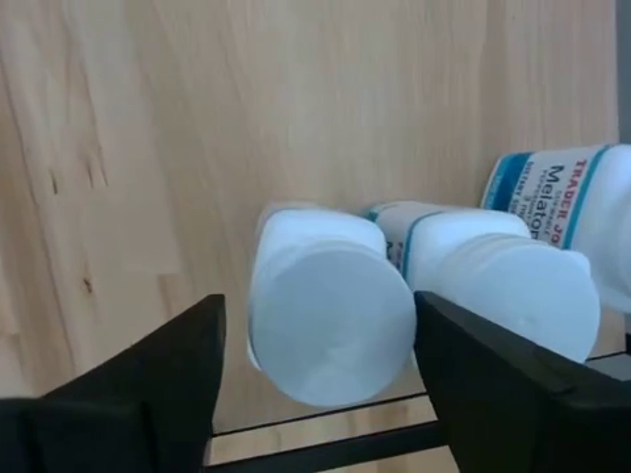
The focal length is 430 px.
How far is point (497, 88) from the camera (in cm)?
18.1
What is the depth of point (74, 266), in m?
0.320
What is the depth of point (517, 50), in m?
0.179
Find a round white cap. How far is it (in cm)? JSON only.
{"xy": [331, 302], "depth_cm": 9.5}
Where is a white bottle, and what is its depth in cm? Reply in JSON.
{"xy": [604, 197], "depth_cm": 12.2}
